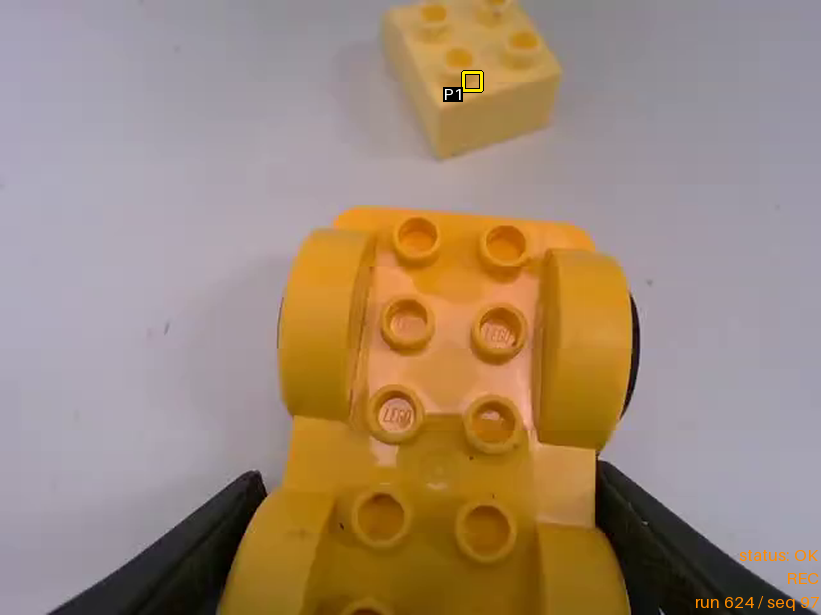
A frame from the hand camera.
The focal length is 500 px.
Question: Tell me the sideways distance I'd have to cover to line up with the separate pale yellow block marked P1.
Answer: right: 0.011 m

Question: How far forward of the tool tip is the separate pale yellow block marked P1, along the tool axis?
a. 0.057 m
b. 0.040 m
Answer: a

